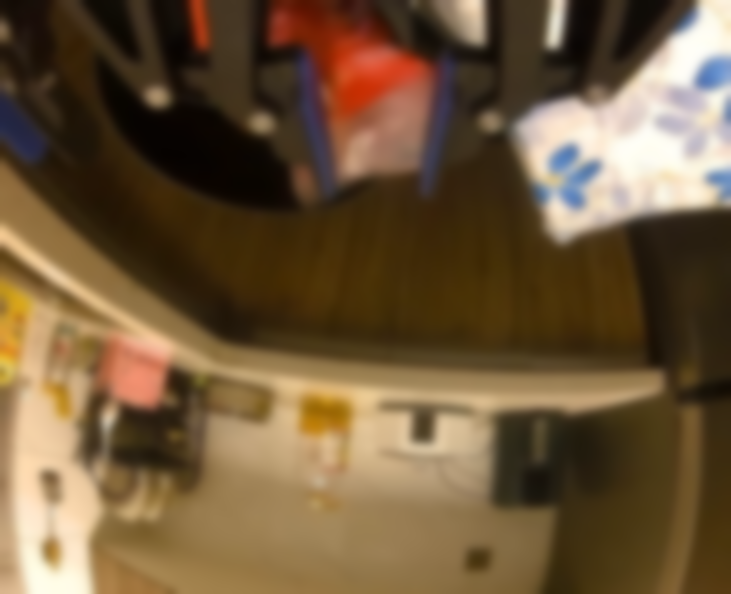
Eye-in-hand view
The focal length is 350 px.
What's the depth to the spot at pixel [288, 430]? Approximately 116 centimetres.
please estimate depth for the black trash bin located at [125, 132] I'd say 20 centimetres.
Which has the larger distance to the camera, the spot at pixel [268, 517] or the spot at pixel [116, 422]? the spot at pixel [268, 517]
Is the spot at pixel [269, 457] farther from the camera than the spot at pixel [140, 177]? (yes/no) Yes
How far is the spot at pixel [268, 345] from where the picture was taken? Close to 71 centimetres.
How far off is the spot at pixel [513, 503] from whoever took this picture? Around 83 centimetres.
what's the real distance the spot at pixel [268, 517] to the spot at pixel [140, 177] Approximately 115 centimetres.
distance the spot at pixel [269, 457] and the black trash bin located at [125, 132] About 117 centimetres apart.
